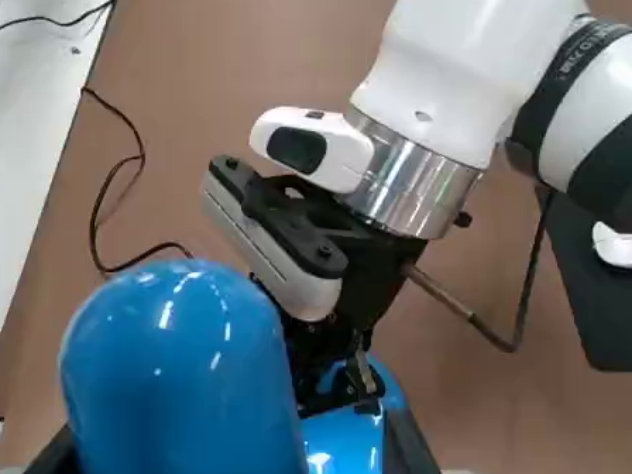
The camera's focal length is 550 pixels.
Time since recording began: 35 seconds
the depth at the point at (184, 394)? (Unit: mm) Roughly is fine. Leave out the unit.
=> 106
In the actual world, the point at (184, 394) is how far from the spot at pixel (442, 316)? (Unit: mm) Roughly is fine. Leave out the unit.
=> 408
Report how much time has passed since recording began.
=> 35 seconds have passed since recording began.
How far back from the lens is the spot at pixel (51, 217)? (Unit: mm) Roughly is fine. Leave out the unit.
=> 575
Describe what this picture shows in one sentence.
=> A white robot arm with a silver band and a black gripper assembly reaches over a brown surface, with glossy blue rounded objects in the foreground and dark cables nearby.
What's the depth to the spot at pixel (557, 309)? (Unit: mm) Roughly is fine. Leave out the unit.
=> 489
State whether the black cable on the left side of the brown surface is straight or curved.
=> Curved
